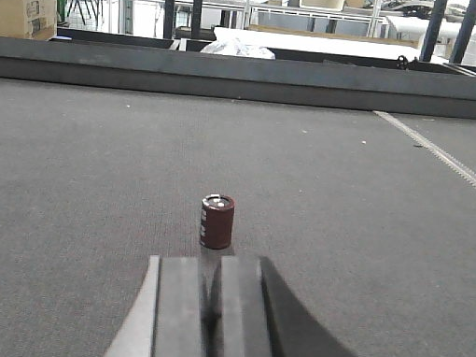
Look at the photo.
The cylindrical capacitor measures 0.03 m across.
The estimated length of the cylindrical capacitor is 0.05 m.
